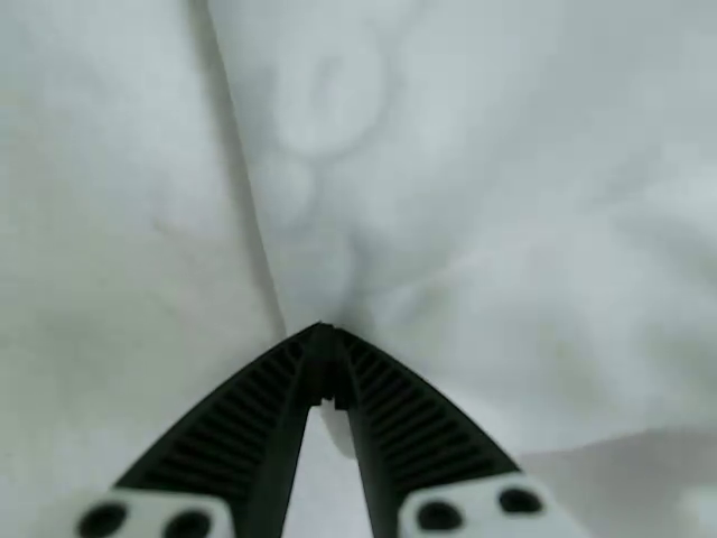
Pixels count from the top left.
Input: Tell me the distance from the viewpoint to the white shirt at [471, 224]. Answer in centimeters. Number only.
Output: 12.2
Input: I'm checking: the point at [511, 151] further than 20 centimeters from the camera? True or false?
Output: false
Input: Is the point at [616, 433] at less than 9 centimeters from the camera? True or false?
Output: false
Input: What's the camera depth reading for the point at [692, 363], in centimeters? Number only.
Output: 13.0
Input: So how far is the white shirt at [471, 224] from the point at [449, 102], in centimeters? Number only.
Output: 2.9
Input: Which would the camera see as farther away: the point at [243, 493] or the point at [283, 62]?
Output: point at [283, 62]
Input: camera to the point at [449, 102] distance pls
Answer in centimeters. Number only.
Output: 11.5
